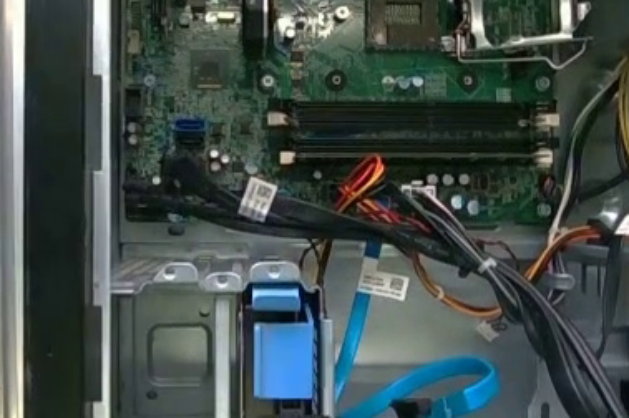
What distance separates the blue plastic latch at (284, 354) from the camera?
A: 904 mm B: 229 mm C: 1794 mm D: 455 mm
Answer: B
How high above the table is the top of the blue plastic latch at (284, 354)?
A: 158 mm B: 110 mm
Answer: A
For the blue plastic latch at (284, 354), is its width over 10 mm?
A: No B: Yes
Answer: B
